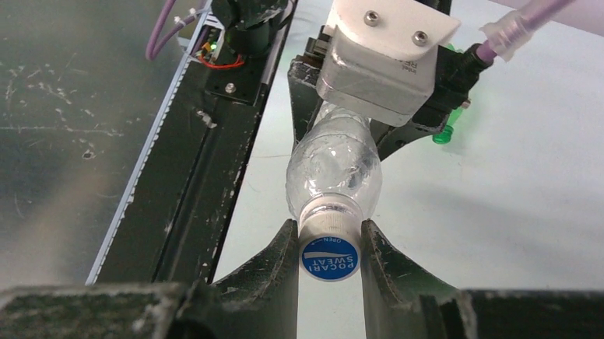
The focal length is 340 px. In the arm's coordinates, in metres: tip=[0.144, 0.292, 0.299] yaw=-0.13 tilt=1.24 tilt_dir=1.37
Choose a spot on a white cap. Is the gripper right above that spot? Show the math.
White cap: pixel (331, 218)
Going straight down, the gripper lands at: (331, 227)
Offset right in the picture ≈ -0.002 m
Offset up in the picture ≈ 0.001 m
Picture right, in the arm's axes = (cos(yaw), sin(yaw)) = (cos(-0.13), sin(-0.13)) = (0.992, -0.130)
Picture up, in the arm's axes = (-sin(yaw), cos(yaw)) = (0.130, 0.992)
Move = offset right × picture right + offset up × picture up = -0.002 × (0.992, -0.130) + 0.001 × (0.130, 0.992) = (-0.002, 0.001) m
New position = tip + move = (0.144, 0.292) + (-0.002, 0.001) = (0.142, 0.293) m
Length of the move = √((-0.002)² + 0.001²) = 0.002 m
Lined up (within 0.02 m)? 0.002 < 0.02, so yes
